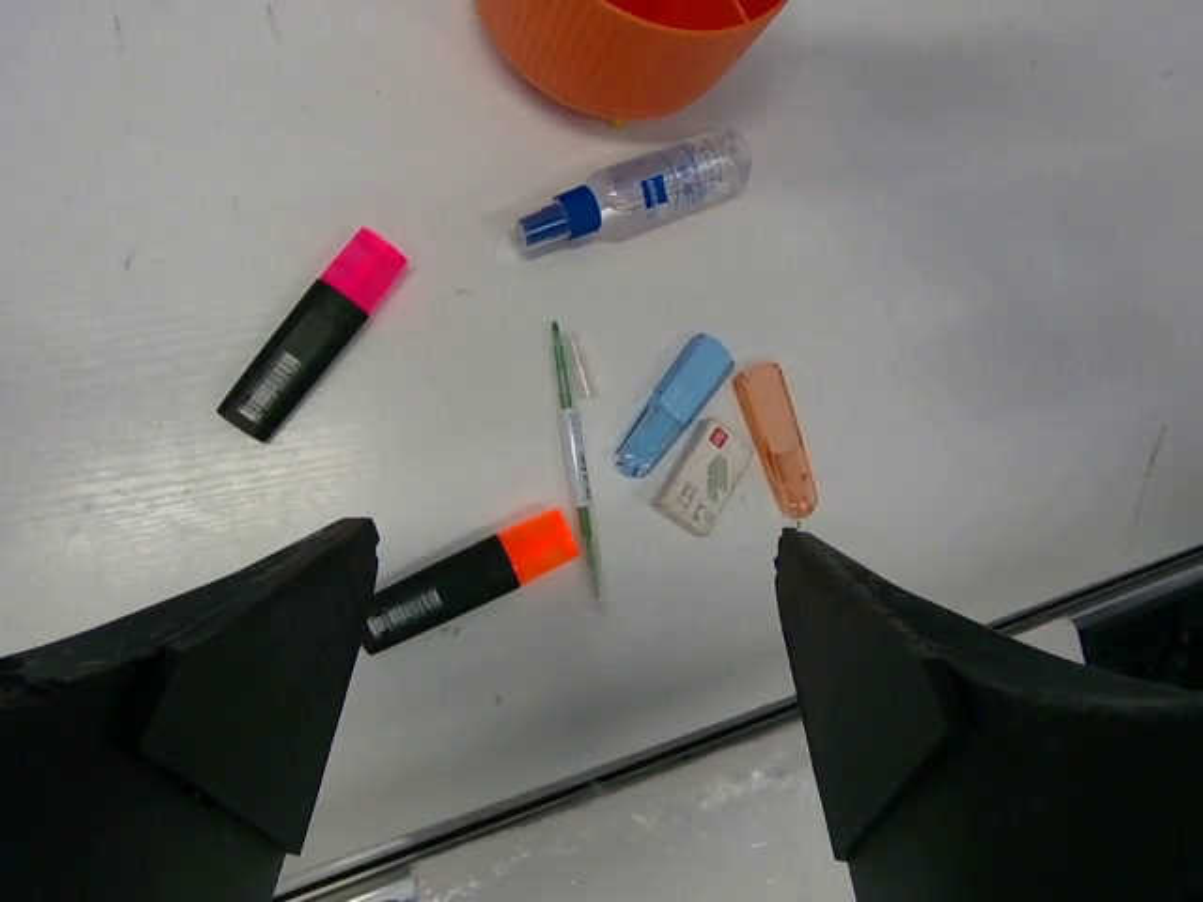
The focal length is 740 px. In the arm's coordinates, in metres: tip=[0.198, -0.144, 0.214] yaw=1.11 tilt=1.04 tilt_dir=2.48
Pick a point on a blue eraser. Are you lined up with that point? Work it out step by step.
Blue eraser: pixel (671, 403)
Going straight down, the gripper lands at: (443, 545)
Gap right in the picture ≈ 0.108 m
Gap up in the picture ≈ 0.072 m
Picture right, in the arm's axes = (cos(yaw), sin(yaw)) = (cos(1.11), sin(1.11)) = (0.445, 0.896)
Picture up, in the arm's axes = (-sin(yaw), cos(yaw)) = (-0.896, 0.445)
Move = gap right × picture right + gap up × picture up = 0.108 × (0.445, 0.896) + 0.072 × (-0.896, 0.445) = (-0.016, 0.129) m
New position = tip + move = (0.198, -0.144) + (-0.016, 0.129) = (0.182, -0.015) m
Length of the move = √((-0.016)² + 0.129²) = 0.130 m
Lined up (within 0.02 m)? 0.130 ≥ 0.02, so no
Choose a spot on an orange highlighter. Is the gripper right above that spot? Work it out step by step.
Orange highlighter: pixel (470, 581)
Going straight down, the gripper lands at: (443, 545)
Gap right in the picture ≈ 0.010 m
Gap up in the picture ≈ -0.016 m
Picture right, in the arm's axes = (cos(yaw), sin(yaw)) = (cos(1.11), sin(1.11)) = (0.445, 0.896)
Picture up, in the arm's axes = (-sin(yaw), cos(yaw)) = (-0.896, 0.445)
Move = gap right × picture right + gap up × picture up = 0.010 × (0.445, 0.896) + (-0.016) × (-0.896, 0.445) = (0.019, 0.002) m
New position = tip + move = (0.198, -0.144) + (0.019, 0.002) = (0.217, -0.142) m
Length of the move = √(0.019² + 0.002²) = 0.019 m
Lined up (within 0.02 m)? 0.019 < 0.02, so yes
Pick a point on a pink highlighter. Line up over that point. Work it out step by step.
Pink highlighter: pixel (312, 335)
Going straight down, the gripper lands at: (443, 545)
Gap right in the picture ≈ -0.061 m
Gap up in the picture ≈ 0.089 m
Picture right, in the arm's axes = (cos(yaw), sin(yaw)) = (cos(1.11), sin(1.11)) = (0.445, 0.896)
Picture up, in the arm's axes = (-sin(yaw), cos(yaw)) = (-0.896, 0.445)
Move = gap right × picture right + gap up × picture up = -0.061 × (0.445, 0.896) + 0.089 × (-0.896, 0.445) = (-0.107, -0.015) m
New position = tip + move = (0.198, -0.144) + (-0.107, -0.015) = (0.091, -0.159) m
Length of the move = √((-0.107)² + (-0.015)²) = 0.108 m
Already lined up (within 0.02 m)? 0.108 ≥ 0.02, so no
